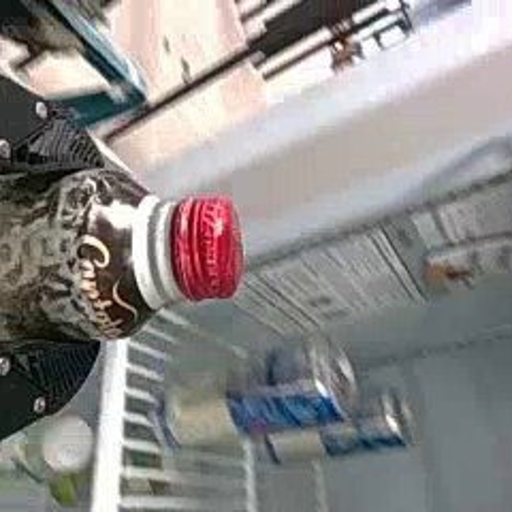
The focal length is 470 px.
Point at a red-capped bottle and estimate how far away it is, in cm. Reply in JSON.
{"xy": [33, 257], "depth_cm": 13.1}
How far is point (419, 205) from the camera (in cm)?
29.7
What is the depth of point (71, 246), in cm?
12.7
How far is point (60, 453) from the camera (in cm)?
36.8
